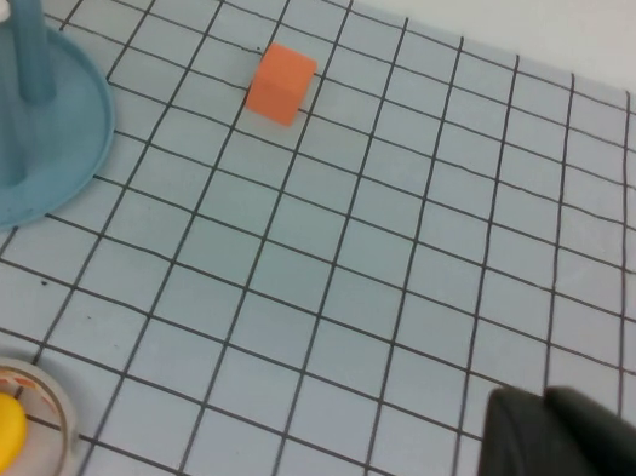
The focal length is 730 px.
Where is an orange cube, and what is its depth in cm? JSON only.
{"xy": [285, 73], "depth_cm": 50.3}
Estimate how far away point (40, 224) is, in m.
0.447
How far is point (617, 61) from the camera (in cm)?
59.2
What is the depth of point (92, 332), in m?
0.418
